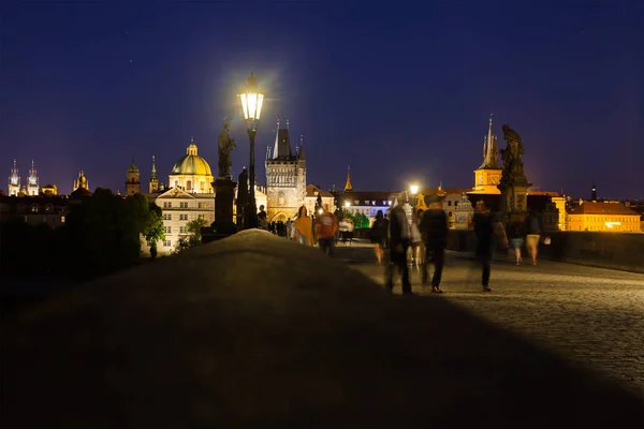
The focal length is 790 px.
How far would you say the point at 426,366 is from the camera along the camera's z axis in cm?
188

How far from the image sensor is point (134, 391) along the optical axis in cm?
148

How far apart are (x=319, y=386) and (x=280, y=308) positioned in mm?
473

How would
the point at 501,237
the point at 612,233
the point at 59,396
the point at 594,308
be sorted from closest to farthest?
the point at 59,396
the point at 594,308
the point at 501,237
the point at 612,233

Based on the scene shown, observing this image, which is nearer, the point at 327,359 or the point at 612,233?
the point at 327,359

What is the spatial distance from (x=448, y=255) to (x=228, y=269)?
102 ft

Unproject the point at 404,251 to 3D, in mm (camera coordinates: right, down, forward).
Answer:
(1376, 621, 13234)

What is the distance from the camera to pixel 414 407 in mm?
1611

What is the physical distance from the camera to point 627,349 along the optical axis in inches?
332

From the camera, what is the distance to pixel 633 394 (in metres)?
1.94

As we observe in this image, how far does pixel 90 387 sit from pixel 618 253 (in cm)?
2360

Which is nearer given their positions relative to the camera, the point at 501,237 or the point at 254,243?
the point at 254,243

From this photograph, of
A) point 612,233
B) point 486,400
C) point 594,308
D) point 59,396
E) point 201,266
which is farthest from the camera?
point 612,233

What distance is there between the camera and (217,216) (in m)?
24.7

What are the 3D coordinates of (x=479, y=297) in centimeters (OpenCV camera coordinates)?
(272, 144, 1366)

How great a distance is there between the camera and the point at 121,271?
2607 millimetres

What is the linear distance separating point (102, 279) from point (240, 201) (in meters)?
23.5

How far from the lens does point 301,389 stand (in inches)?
62.2

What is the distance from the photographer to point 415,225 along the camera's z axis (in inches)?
707

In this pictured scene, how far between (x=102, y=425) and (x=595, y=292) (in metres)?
15.2

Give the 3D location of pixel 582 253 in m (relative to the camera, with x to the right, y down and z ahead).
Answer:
(8.50, 1.28, 25.78)

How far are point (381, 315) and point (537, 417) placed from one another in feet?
2.25
